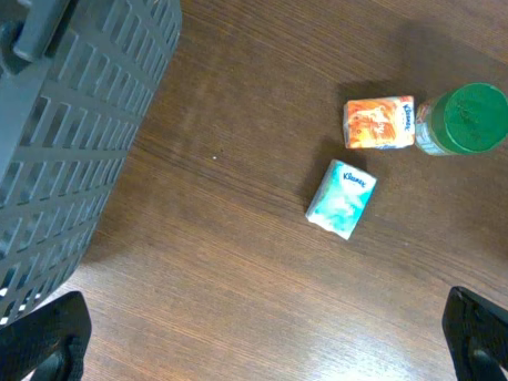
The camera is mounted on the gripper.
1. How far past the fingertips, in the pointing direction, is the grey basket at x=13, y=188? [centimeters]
10.0 centimetres
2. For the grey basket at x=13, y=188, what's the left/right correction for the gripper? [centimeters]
13.7 centimetres to the left
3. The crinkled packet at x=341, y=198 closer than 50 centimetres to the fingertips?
yes
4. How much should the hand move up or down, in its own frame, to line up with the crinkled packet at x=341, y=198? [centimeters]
11.6 centimetres down
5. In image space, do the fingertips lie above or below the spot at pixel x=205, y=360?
above
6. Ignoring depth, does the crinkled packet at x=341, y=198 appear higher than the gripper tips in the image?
yes
